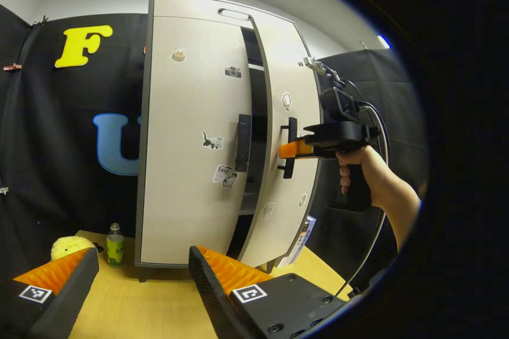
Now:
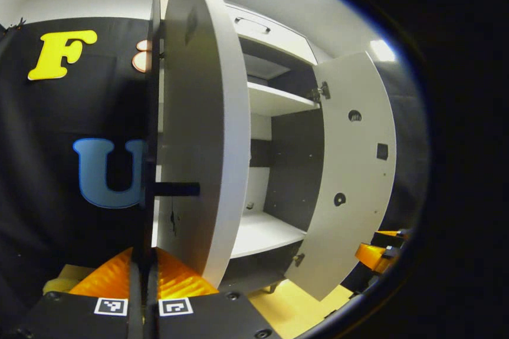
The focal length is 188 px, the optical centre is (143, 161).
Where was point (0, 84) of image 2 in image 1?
[30, 71]
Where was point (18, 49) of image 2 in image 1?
[44, 42]
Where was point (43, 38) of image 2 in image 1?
[66, 32]
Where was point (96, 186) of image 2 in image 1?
[112, 155]
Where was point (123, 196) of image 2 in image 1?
[134, 164]
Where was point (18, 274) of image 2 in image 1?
[35, 239]
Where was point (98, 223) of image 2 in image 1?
[111, 188]
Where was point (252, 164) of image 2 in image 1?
[254, 138]
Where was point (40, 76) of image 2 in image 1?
[65, 64]
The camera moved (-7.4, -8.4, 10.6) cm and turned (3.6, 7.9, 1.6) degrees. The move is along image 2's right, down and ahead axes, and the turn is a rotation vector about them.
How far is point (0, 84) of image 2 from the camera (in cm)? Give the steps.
In image 1: (30, 71)
Lens distortion: too large to triangulate
Estimated depth ≈ 57.2 cm
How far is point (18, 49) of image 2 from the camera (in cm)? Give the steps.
In image 1: (44, 42)
Lens distortion: too large to triangulate
Estimated depth ≈ 57.6 cm
